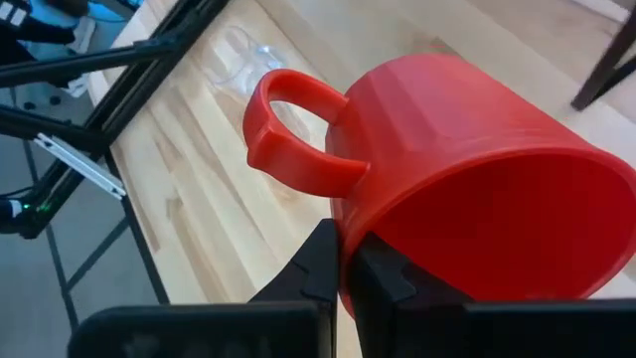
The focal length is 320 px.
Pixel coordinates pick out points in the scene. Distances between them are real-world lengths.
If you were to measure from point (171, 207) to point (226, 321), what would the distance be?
50.5cm

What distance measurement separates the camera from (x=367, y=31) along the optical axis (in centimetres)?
38.6

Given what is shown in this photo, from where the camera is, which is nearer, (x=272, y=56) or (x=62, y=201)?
(x=272, y=56)

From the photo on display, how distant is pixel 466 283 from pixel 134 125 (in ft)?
1.927

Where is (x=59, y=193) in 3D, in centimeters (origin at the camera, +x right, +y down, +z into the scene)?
(-49.6, 3.0, 61.6)

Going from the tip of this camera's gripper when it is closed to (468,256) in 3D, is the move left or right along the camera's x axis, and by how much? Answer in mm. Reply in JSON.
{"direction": "right", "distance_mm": 55}

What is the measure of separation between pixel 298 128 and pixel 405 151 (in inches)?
12.89

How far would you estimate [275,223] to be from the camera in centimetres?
40.5

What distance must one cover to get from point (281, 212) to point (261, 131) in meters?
0.317

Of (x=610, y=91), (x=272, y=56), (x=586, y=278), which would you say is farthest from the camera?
(x=272, y=56)

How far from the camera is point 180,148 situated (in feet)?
1.645

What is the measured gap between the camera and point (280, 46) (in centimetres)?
44.3

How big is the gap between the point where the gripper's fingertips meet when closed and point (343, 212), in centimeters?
1.5

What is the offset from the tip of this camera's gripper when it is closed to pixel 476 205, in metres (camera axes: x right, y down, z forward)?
(0.060, -0.006, 0.033)

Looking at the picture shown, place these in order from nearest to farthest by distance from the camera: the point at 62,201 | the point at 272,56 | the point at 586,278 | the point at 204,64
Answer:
the point at 586,278
the point at 272,56
the point at 204,64
the point at 62,201

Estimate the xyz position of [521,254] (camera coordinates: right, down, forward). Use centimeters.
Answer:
(8.2, 3.0, 12.9)

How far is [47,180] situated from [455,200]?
2.494 ft

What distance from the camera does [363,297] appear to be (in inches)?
3.25

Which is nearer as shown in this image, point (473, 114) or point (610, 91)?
point (473, 114)

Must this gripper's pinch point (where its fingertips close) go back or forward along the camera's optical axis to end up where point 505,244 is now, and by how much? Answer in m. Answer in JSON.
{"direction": "forward", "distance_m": 0.024}

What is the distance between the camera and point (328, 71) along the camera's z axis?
0.403 metres

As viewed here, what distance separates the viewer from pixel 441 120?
95mm

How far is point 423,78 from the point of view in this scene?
119 millimetres

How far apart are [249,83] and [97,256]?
6.159ft

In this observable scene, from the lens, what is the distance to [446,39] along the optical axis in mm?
343

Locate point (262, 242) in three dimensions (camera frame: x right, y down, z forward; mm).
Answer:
(-68, 81, 410)

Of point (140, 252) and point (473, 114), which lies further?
point (140, 252)
